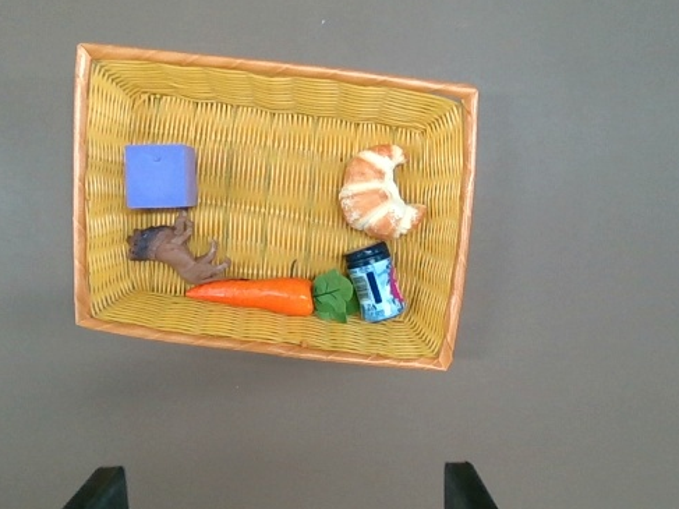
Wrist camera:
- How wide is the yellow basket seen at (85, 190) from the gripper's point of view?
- Approximately 39.7cm.
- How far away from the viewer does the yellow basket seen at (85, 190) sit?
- Approximately 54.1cm.
